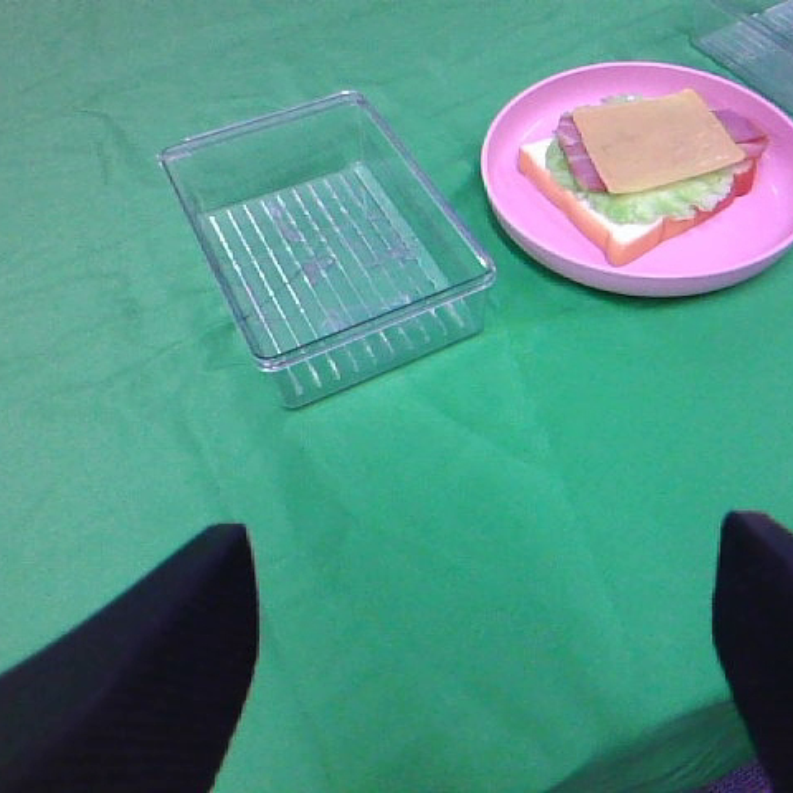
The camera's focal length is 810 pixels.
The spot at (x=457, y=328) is 1.6 cm above the table.
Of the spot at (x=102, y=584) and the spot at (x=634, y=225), the spot at (x=634, y=225) is higher.
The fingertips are 24.2 cm off the table.
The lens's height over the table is 35.6 cm.
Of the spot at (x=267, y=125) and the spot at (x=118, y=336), the spot at (x=267, y=125) is higher.
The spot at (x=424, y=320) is 3.4 cm above the table.
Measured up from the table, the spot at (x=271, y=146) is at 3.0 cm.
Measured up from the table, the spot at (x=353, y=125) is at 2.9 cm.
